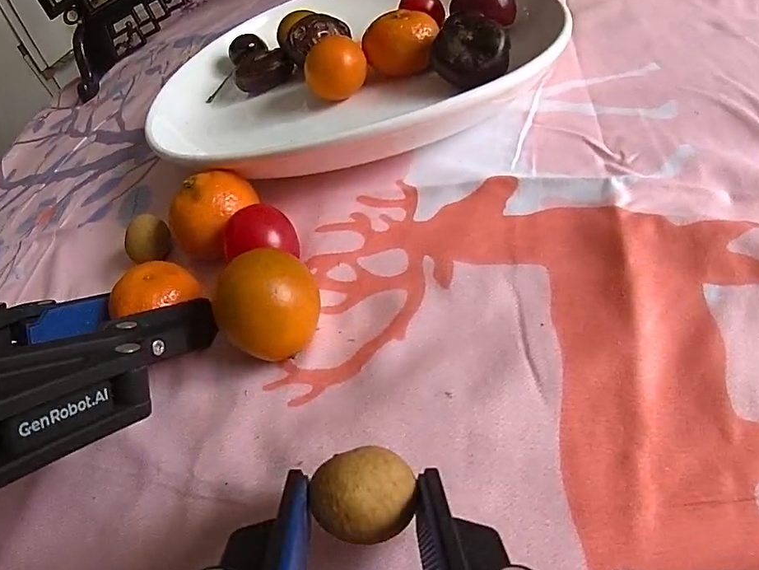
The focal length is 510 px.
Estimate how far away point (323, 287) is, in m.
0.191
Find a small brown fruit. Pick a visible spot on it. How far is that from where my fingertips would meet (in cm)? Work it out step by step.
Where the fingertips would meet: at (371, 497), depth ≈ 12.9 cm
Small brown fruit: at (362, 494), depth ≈ 10.9 cm
Ahead = object depth - fingertip depth = 10.9 - 12.9 = -2.0 cm
Right of the fingertips ≈ -0.2 cm
Down from the fingertips ≈ -0.7 cm
Straight-line distance = √(ahead² + right² + down²) = √((-2.0)² + (-0.2)² + (-0.7)²) = 2.1 cm
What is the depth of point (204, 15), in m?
0.520
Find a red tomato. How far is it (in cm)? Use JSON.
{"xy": [257, 226], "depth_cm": 18.5}
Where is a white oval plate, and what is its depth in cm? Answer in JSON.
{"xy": [284, 126], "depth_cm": 25.8}
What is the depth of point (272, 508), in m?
0.148
